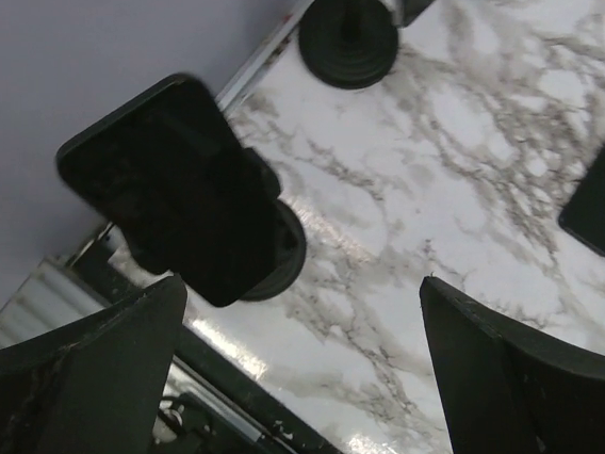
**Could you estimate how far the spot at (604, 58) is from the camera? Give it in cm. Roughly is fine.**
approximately 45cm

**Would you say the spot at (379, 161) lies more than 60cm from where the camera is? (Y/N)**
N

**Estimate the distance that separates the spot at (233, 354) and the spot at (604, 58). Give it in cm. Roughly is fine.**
approximately 52cm

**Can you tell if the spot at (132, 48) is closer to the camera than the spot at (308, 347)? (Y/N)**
Y

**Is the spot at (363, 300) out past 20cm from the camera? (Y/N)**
Y

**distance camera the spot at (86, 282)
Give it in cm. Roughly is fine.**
approximately 44cm

